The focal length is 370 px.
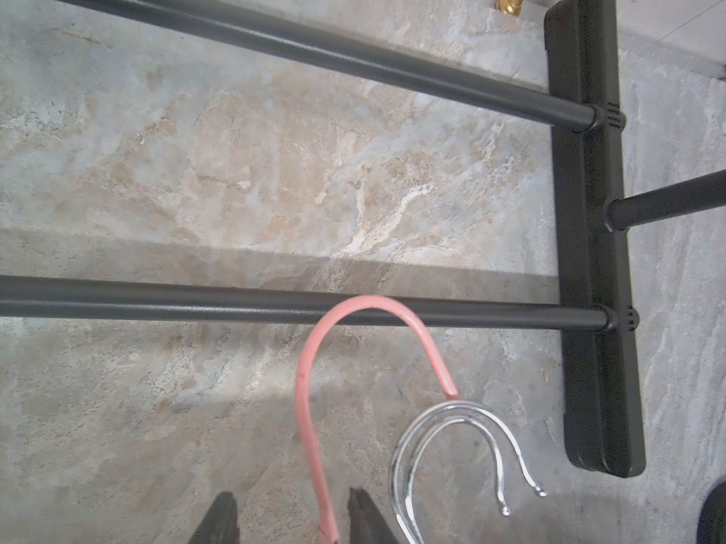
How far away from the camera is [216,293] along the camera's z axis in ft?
0.598

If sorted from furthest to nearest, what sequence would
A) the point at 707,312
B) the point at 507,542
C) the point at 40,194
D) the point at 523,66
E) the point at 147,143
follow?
the point at 707,312 → the point at 523,66 → the point at 507,542 → the point at 147,143 → the point at 40,194

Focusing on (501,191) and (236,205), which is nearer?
(236,205)

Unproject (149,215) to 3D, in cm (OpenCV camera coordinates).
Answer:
(-12.4, -3.1, 19.8)

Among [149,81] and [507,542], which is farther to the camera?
[507,542]

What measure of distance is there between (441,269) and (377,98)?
0.128m

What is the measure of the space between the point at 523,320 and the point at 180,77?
27.3cm

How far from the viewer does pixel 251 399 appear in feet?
0.705

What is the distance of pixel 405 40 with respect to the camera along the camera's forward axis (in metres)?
0.302

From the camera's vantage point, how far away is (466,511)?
281 millimetres

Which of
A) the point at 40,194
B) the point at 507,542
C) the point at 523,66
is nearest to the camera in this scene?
the point at 40,194

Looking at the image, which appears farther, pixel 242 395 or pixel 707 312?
pixel 707 312

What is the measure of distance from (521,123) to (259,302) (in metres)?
0.277

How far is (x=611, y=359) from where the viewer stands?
0.322 m

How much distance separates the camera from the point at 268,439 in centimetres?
21.7

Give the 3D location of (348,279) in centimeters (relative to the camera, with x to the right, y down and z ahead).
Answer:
(-1.1, 0.6, 25.5)

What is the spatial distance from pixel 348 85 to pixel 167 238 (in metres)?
0.164

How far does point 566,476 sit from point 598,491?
40 mm

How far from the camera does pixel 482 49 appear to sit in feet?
1.119

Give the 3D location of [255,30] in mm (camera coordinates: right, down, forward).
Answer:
(-65, -134, 218)

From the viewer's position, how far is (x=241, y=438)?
209 mm

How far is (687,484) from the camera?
402 millimetres

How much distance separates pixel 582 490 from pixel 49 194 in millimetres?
438
